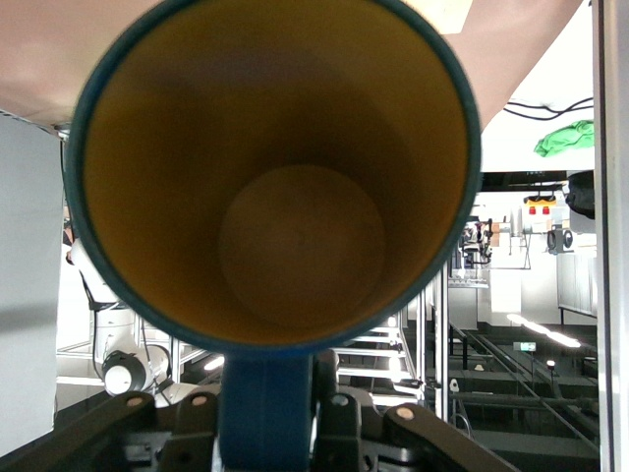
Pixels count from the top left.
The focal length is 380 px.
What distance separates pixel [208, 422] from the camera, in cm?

Around 9.9 cm.

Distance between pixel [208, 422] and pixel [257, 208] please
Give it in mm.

Around 81 mm.

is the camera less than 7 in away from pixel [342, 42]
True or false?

True.

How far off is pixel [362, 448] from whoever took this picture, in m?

Around 0.091 m.

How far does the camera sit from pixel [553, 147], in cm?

Around 109.7 cm.

